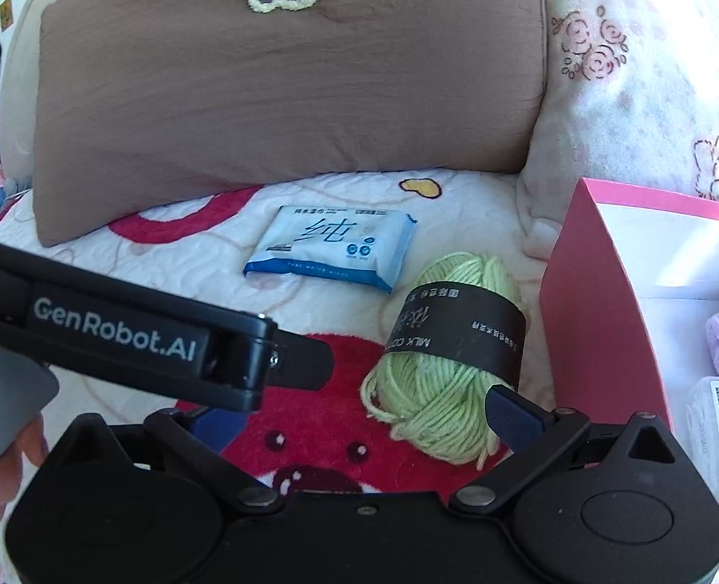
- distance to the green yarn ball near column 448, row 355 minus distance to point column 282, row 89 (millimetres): -116
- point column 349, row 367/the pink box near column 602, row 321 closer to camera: pink box near column 602, row 321
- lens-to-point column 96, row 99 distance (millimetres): 276
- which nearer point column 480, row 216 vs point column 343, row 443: point column 343, row 443
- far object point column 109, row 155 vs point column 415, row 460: point column 109, row 155
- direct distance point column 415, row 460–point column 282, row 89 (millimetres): 301
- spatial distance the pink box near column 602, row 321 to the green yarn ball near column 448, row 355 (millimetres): 78
